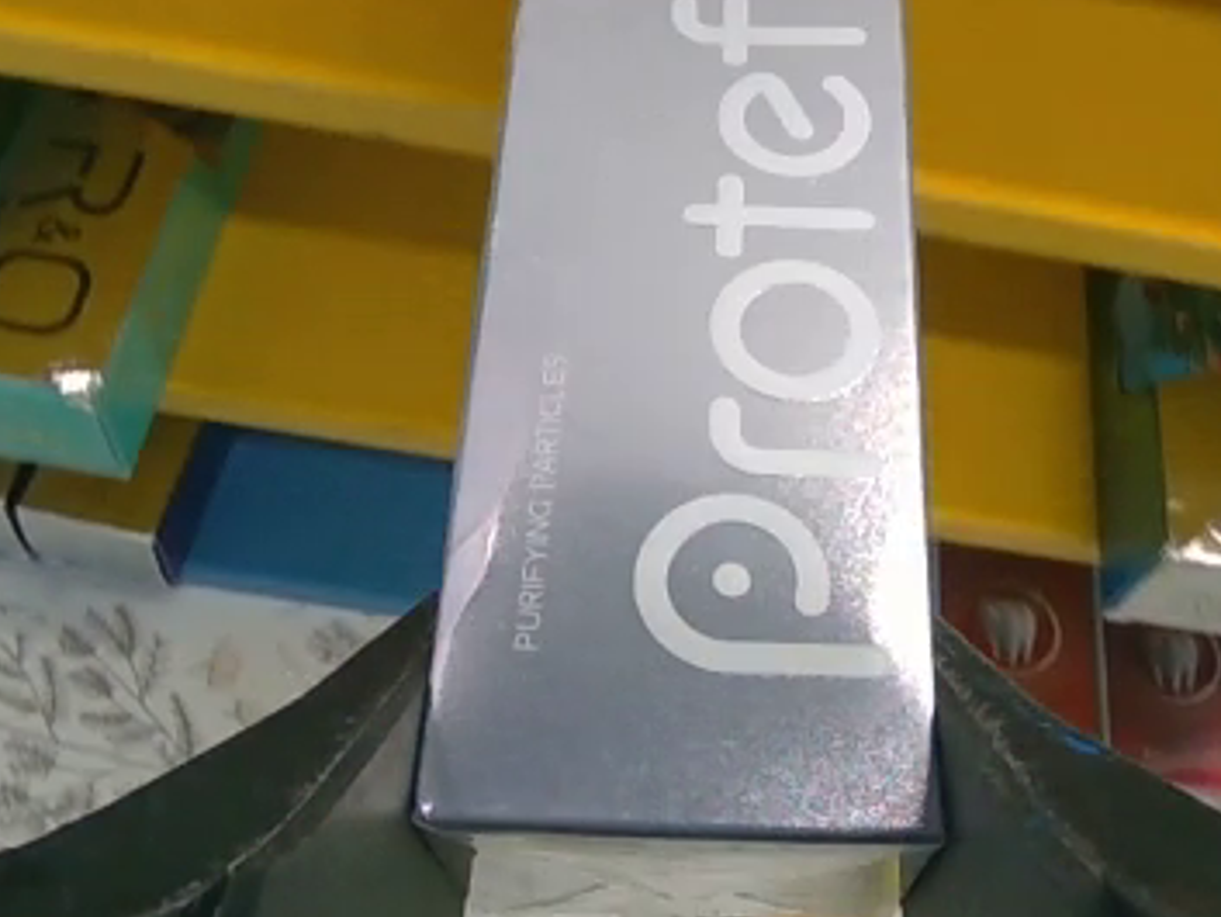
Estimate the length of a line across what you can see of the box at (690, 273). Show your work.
Real span: about 4.0 cm
Endpoints: (486, 271), (912, 277)
Apparent span = sqrt((912 - 486)^2 + (277 - 271)^2) = 426 px
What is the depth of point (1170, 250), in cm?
27.3
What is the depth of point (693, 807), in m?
0.108
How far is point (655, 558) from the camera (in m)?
0.116
